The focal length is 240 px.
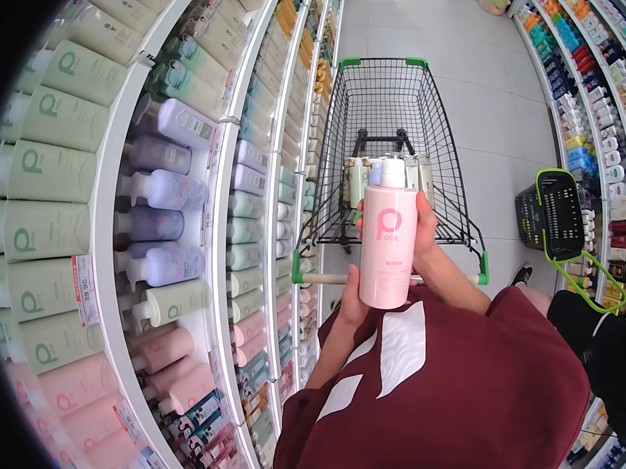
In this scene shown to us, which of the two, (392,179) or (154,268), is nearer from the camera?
(392,179)

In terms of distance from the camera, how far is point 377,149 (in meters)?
1.033

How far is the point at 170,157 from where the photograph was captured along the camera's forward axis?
49.4 cm

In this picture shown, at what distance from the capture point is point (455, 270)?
349mm

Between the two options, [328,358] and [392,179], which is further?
[328,358]

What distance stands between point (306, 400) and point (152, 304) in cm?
34.7

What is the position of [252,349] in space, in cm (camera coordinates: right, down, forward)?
(-21.6, 37.9, 72.4)

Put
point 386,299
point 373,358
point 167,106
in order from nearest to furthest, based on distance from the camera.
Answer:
point 373,358
point 386,299
point 167,106

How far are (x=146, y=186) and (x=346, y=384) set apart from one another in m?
0.494

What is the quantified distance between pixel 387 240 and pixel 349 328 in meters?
0.188

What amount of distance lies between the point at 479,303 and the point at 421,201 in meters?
0.228

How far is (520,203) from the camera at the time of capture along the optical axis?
106.4cm

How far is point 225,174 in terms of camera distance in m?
0.554

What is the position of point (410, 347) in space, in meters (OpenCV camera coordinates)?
(0.115, 0.138, 0.250)

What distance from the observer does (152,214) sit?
470 millimetres

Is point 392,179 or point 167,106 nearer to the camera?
point 392,179

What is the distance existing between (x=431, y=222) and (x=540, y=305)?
1102 millimetres

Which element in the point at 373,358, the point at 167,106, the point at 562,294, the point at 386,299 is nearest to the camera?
the point at 373,358

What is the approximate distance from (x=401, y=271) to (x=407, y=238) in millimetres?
48

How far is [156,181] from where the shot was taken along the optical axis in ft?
1.305

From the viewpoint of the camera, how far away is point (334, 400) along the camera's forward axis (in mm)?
267

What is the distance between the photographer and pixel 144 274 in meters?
0.391

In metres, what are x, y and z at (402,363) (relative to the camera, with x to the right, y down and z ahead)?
(0.100, 0.152, 0.237)
